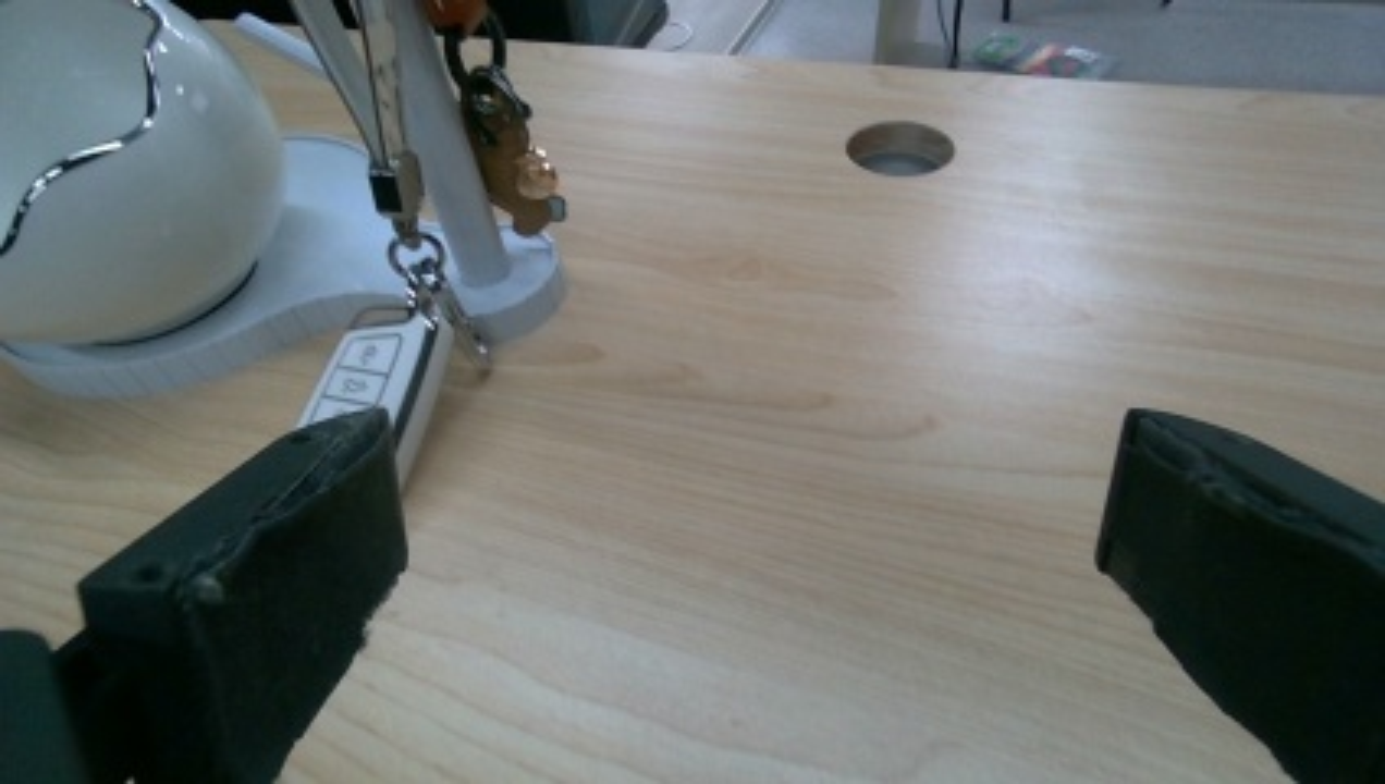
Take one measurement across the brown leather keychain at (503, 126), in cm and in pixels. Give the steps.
Physical size ~ 2.3 cm
Edge pixels: (470, 139), (531, 116)
Apparent size = sqrt((531 - 470)**2 + (139 - 116)**2) = 65 px
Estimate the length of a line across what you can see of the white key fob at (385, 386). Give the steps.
Physical size ~ 3.7 cm
Edge pixels: (329, 363), (432, 405)
Apparent size = sqrt((432 - 329)**2 + (405 - 363)**2) = 111 px
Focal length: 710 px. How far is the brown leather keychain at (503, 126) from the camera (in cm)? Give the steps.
Depth = focal length * physical size / apparent size = 710 * 2.3 / 65 = 25.1 cm
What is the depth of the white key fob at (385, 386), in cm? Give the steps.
Depth = focal length * physical size / apparent size = 710 * 3.7 / 111 = 23.7 cm
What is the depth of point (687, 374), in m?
0.25
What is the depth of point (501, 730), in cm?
17.4
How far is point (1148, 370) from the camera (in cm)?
23.2
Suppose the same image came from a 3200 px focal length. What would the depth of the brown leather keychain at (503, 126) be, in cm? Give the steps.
Depth = focal length * physical size / apparent size = 3200 * 2.3 / 65 = 113.2 cm
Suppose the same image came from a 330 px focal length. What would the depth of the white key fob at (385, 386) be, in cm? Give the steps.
Depth = focal length * physical size / apparent size = 330 * 3.7 / 111 = 11.0 cm
